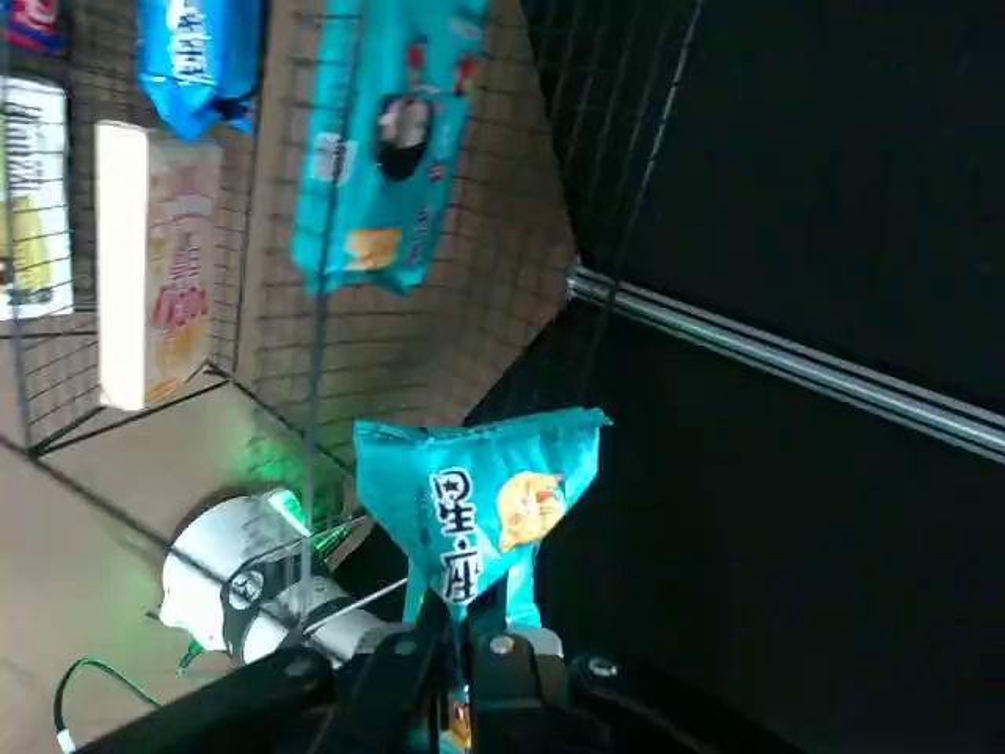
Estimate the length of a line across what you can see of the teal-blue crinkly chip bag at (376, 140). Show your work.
Physical size ≈ 5.2 cm
Edges: (308, 130), (457, 153)
Size in the image = √((457 - 308)² + (153 - 130)²) = 151 px
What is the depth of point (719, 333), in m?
0.889
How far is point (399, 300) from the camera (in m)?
0.758
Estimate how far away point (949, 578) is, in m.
0.681
